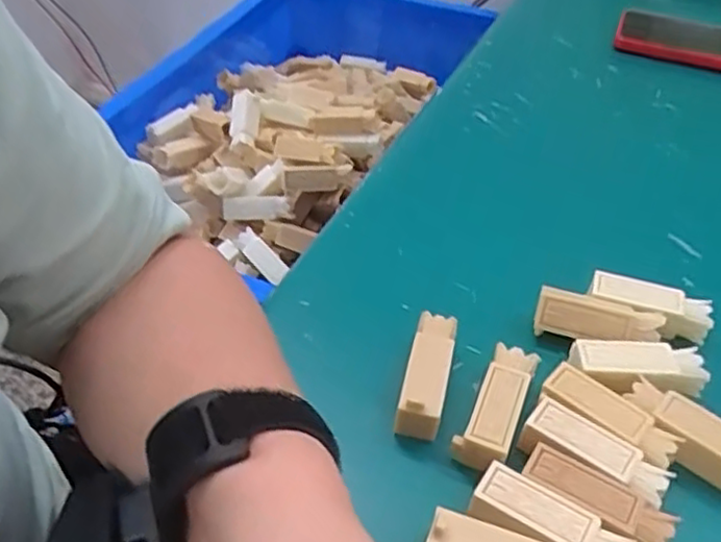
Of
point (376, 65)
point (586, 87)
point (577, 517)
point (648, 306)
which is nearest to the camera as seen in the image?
point (577, 517)

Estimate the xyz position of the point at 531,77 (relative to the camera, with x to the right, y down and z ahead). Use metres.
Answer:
(0.141, -0.159, 0.591)

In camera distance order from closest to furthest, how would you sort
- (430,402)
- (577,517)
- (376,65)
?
(577,517)
(430,402)
(376,65)

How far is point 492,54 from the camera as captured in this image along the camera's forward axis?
0.627 metres

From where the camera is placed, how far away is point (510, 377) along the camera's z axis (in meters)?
0.332

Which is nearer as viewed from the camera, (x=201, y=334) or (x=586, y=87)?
(x=201, y=334)

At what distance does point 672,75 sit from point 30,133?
0.587 meters

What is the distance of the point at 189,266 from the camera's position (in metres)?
0.316

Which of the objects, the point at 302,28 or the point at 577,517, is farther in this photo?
the point at 302,28

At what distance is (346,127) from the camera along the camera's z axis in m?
0.690

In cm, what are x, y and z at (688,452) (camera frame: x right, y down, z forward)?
(14.3, 7.9, 31.3)

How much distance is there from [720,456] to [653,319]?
0.077m

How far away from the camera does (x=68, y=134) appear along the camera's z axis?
0.855 ft

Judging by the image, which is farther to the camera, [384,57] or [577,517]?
[384,57]

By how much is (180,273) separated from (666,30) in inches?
23.75

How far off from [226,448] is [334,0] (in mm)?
877

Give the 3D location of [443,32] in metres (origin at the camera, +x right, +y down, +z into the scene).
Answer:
(0.110, -0.315, 0.951)

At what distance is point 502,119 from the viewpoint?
56.6cm

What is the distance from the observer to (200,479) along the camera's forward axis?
0.213 meters

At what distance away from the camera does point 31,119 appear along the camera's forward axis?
239 millimetres

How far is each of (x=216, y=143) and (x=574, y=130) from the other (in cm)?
34.3

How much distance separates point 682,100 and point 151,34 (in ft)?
3.567

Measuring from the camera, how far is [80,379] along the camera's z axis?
29.3cm
